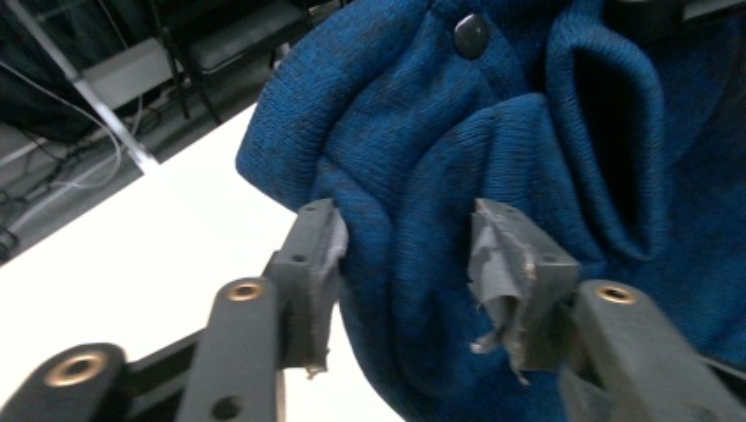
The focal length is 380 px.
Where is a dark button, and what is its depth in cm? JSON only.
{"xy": [474, 32], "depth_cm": 12.9}
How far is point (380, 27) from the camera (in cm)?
12.0
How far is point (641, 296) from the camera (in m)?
0.069
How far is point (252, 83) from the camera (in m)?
1.808
